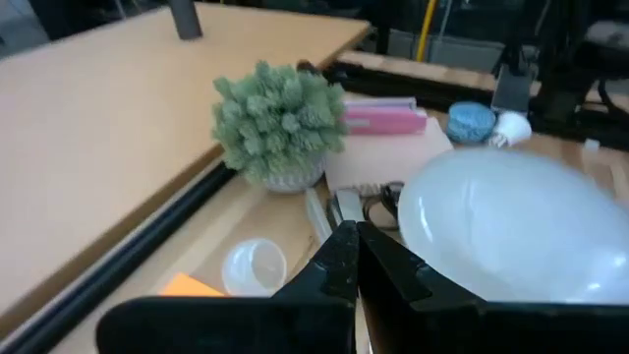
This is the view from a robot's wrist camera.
> Work out how far the spot at (41, 26) is from the camera's viewpoint. (Unit: centimeters)
~127.6 cm
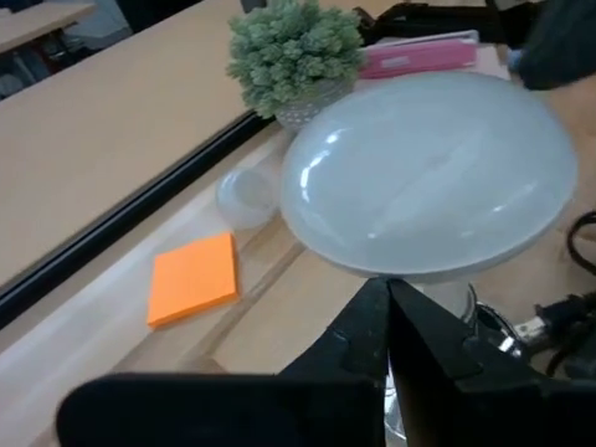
> Work out how far the spot at (229, 216) is from the camera's viewpoint. (Unit: centimeters)
~37.2 cm
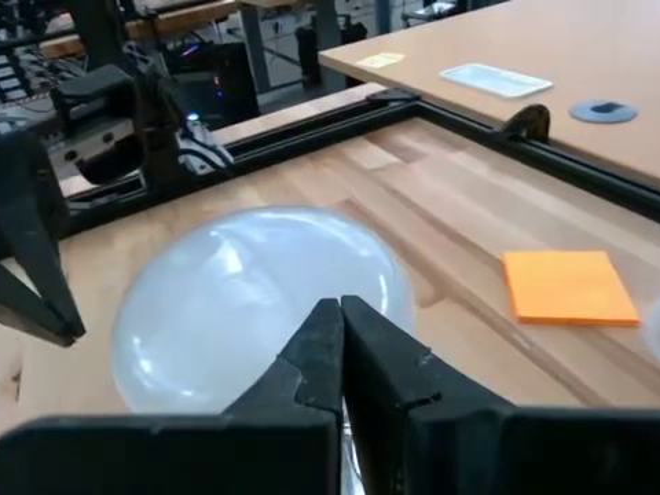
> Work out how far the spot at (520, 176) is from the camera's viewpoint. (Unit: centimeters)
~49.3 cm
